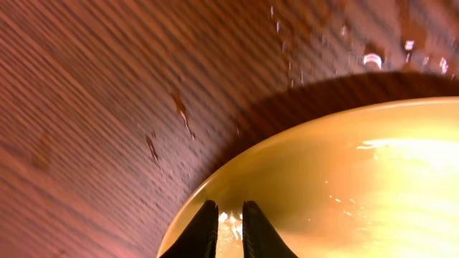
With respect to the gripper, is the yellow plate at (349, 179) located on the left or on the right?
right

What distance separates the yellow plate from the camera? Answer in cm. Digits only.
8.7

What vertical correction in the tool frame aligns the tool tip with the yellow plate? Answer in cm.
1.7 up

